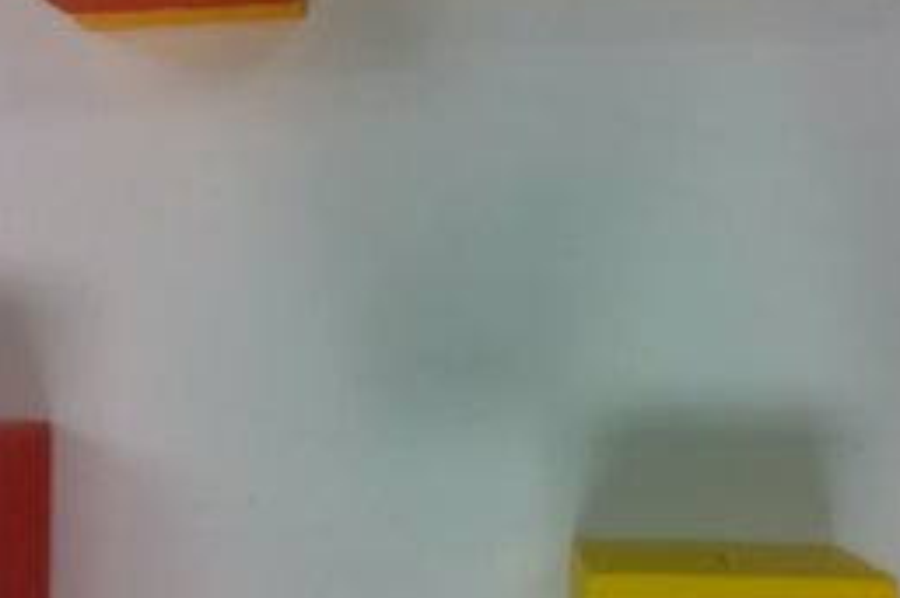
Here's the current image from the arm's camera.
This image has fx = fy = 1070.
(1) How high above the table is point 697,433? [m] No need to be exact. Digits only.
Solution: 0.00
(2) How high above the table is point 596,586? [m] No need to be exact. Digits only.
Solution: 0.03
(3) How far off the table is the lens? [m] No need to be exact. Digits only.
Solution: 0.19
